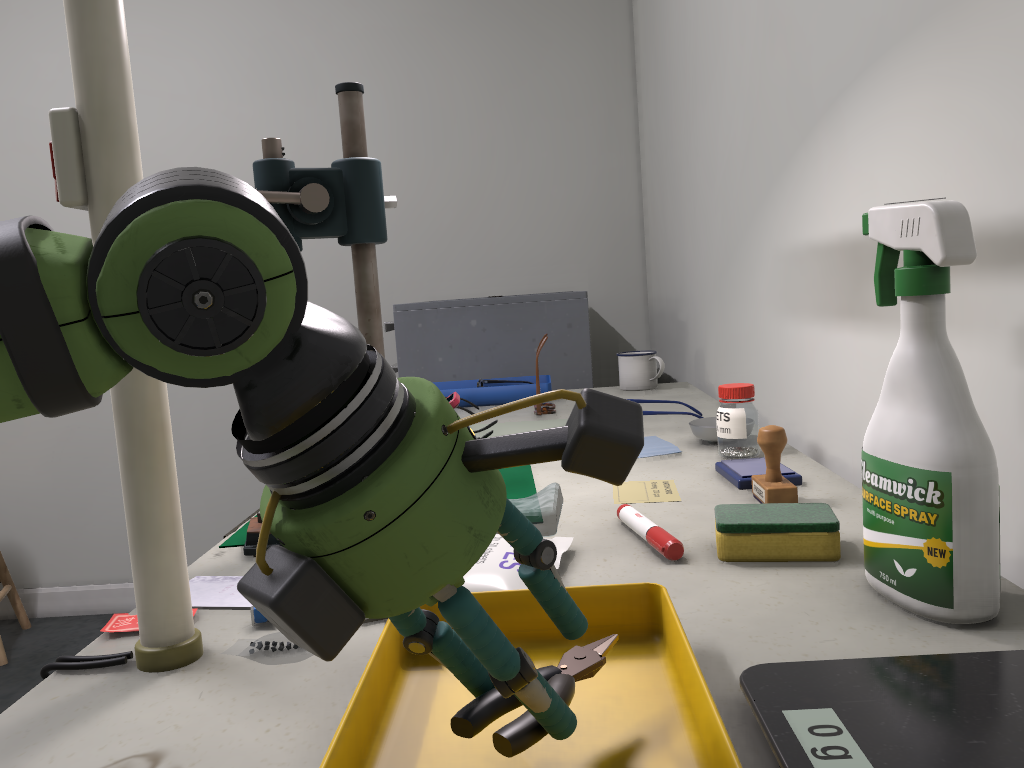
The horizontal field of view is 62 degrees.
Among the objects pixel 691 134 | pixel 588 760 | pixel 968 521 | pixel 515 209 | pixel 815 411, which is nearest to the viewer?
pixel 588 760

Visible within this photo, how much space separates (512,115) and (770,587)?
7.453 feet

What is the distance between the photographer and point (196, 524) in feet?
9.317

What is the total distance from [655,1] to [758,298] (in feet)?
3.863

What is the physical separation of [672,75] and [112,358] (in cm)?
192.9

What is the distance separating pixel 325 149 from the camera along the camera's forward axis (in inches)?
106.00

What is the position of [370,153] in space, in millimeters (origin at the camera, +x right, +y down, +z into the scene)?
(-447, -728, 2689)

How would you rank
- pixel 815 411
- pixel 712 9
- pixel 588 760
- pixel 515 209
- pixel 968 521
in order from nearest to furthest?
pixel 588 760 → pixel 968 521 → pixel 815 411 → pixel 712 9 → pixel 515 209

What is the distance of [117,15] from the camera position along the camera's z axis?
0.523 meters

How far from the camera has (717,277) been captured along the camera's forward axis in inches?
64.29

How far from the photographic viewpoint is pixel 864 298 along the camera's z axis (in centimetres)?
90.0

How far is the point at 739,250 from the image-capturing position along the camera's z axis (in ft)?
4.728

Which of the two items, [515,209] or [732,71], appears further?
[515,209]

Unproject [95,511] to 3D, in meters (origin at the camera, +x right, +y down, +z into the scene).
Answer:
(-1.391, 0.426, 2.846)

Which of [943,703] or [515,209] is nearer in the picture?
[943,703]

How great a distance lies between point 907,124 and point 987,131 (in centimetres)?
14.1

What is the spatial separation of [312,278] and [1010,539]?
237.4 centimetres

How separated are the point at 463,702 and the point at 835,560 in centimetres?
34.4

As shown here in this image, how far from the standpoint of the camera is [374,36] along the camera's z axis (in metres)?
2.650

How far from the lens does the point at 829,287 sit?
3.300 ft

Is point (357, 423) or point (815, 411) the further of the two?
point (815, 411)

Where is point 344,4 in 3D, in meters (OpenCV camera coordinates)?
(-0.520, -1.177, 2.642)

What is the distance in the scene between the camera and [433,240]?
2.712m
